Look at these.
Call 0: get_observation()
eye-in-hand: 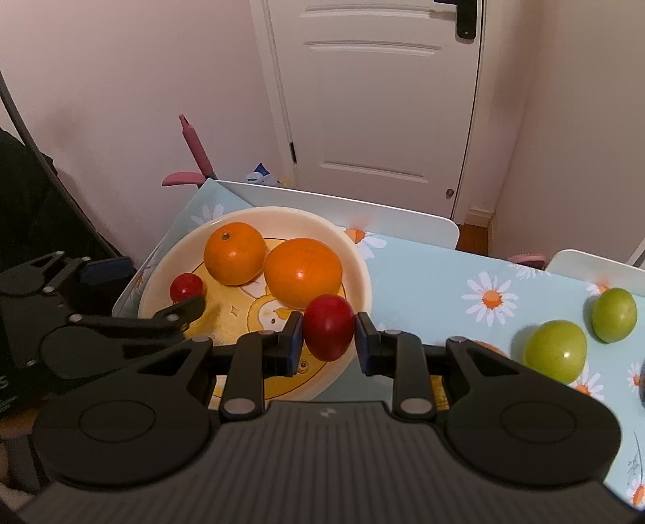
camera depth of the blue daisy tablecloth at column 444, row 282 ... 25.8 centimetres
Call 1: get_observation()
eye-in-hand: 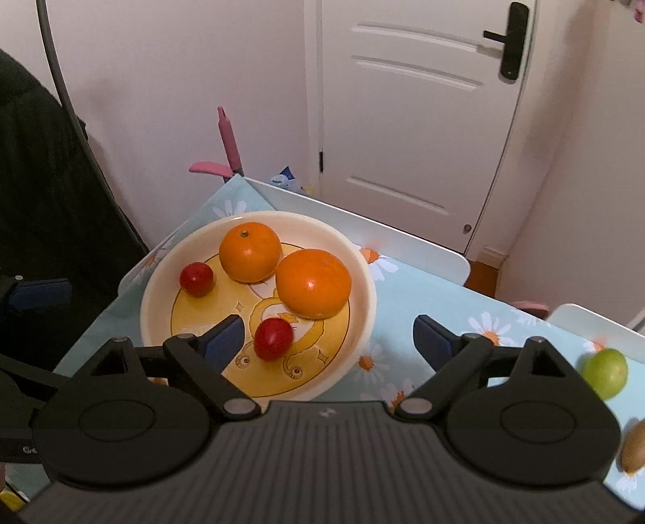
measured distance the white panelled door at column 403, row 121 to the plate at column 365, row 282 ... 99.9 centimetres
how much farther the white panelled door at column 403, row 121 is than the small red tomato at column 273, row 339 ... 84.7 centimetres
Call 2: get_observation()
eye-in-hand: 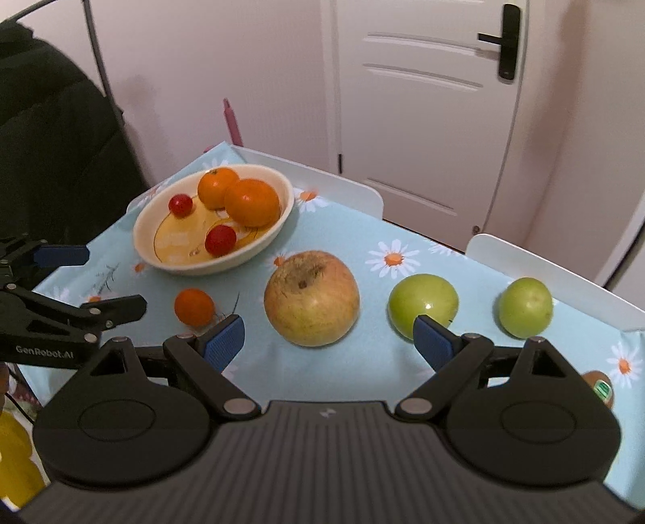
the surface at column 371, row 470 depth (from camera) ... 3.9 centimetres
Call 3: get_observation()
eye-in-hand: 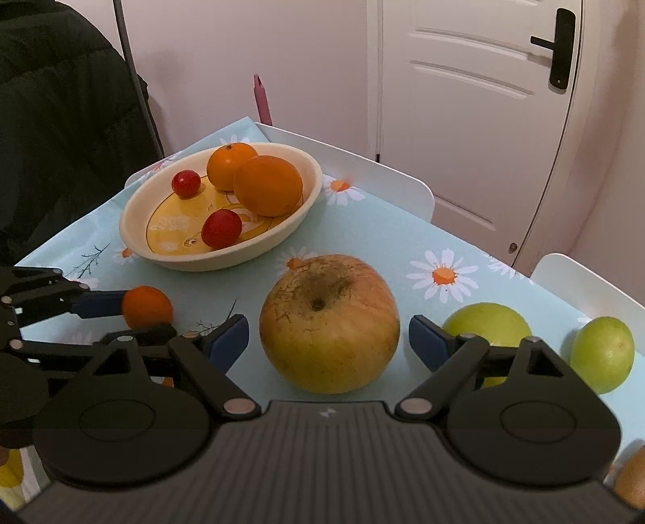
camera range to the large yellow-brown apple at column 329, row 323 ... 11.6 centimetres
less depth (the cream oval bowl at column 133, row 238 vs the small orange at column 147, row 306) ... The small orange
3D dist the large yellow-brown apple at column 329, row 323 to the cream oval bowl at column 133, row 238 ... 20.7 centimetres
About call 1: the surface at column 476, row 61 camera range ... 76.1 centimetres
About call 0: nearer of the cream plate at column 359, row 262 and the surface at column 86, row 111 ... The cream plate at column 359, row 262
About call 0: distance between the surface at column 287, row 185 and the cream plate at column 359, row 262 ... 132.2 centimetres
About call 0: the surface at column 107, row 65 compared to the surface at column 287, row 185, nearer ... The surface at column 107, row 65
